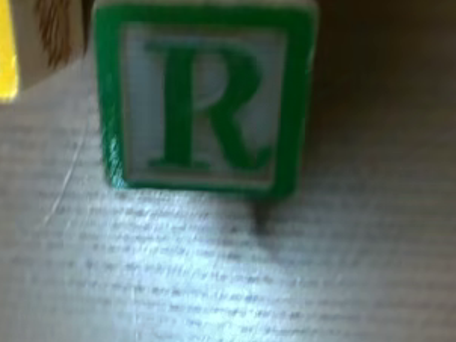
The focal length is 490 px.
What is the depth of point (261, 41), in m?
0.068
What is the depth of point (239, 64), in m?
0.070
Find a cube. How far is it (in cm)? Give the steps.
Position in the image: (206, 50)
Opposite edges: (99, 88), (309, 95)
Apparent span = √((309 − 99)² + (95 − 88)²) = 210 px
Physical span ≈ 3.1 cm
Depth = focal length × physical span ÷ apparent span = 490 × 3.1 ÷ 210 = 7.2 cm
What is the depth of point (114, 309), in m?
0.128
